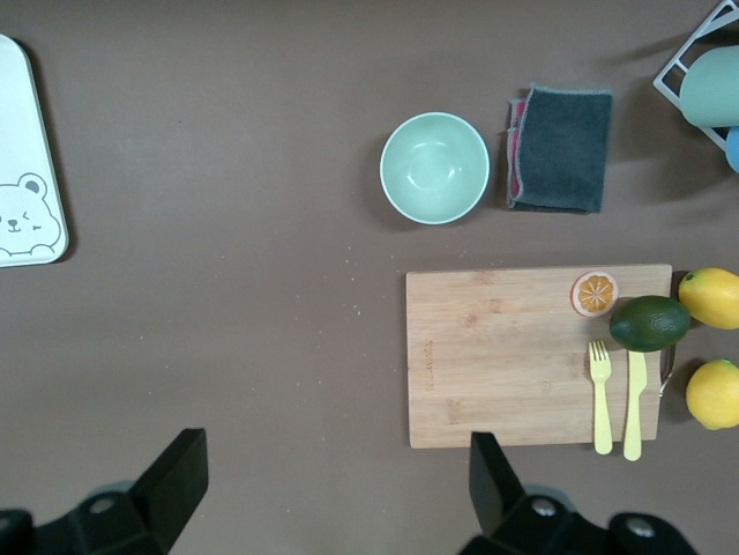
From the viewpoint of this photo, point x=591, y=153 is 52 cm away.
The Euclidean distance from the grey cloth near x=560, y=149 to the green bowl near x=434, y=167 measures 15 cm.
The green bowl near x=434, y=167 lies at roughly 53 cm from the camera.
